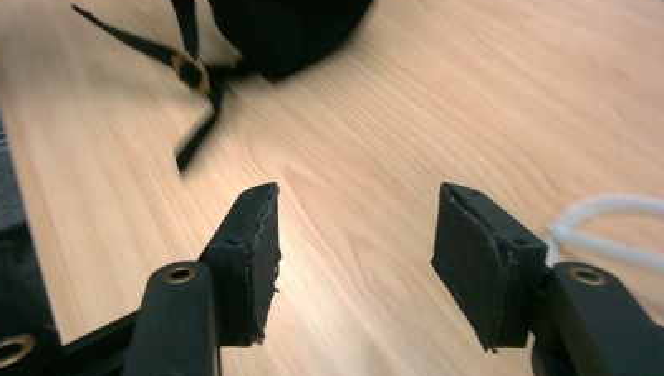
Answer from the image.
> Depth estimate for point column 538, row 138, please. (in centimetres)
approx. 23.9 centimetres
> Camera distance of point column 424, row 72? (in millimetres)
approx. 282 millimetres
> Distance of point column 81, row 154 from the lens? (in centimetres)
approx. 21.1 centimetres
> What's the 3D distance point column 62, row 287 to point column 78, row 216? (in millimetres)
approx. 40 millimetres
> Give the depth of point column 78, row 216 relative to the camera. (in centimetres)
approx. 18.5 centimetres
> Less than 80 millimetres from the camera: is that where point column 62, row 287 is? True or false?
false
